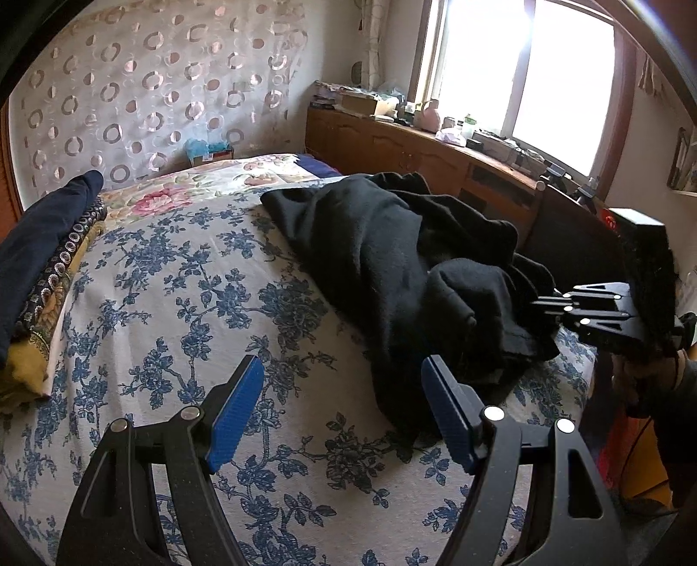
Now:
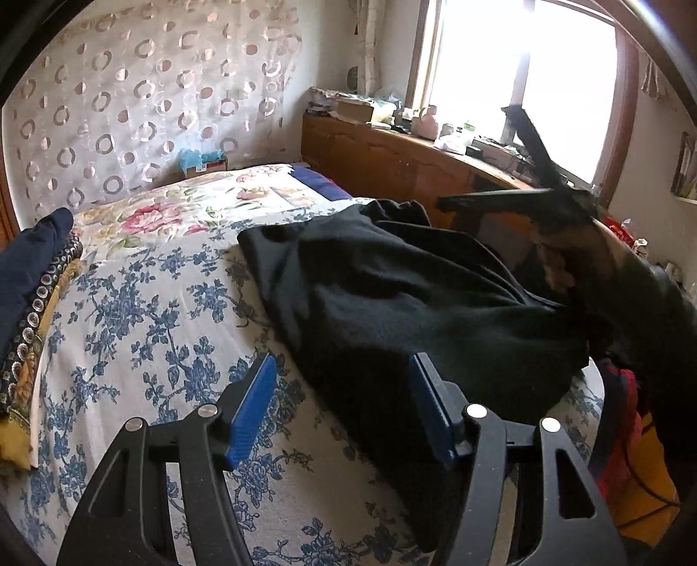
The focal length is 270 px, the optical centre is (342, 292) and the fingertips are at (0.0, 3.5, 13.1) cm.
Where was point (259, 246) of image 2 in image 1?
[283, 201]
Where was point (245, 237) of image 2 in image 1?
[269, 196]
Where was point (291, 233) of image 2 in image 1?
[308, 195]
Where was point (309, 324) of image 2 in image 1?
[330, 255]
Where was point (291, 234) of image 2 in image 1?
[308, 196]
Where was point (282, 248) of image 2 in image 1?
[300, 206]
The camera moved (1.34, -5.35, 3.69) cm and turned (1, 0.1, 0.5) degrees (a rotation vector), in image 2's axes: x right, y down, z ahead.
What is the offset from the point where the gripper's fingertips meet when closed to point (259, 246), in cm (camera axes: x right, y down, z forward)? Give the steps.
Match in image 1: (283, 201)
Lens distortion: too large to triangulate
Estimated depth ≈ 27.7 cm
Right of the camera ≈ -8.9 cm
Down from the camera ≈ -5.0 cm
From the fingertips = (right, down, depth) - fingertips = (-8.9, -5.0, 27.7) - (0.0, 3.5, 13.1) = (-8.9, -8.5, 14.6) cm
Between the fingers? no
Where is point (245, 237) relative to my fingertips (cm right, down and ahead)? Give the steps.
Match in image 1: (269, 196)
Lens distortion: too large to triangulate
Estimated depth ≈ 28.5 cm
Right of the camera ≈ -10.8 cm
Down from the camera ≈ -6.2 cm
From the fingertips = (right, down, depth) - fingertips = (-10.8, -6.2, 28.5) - (0.0, 3.5, 13.1) = (-10.8, -9.7, 15.4) cm
Between the fingers? no
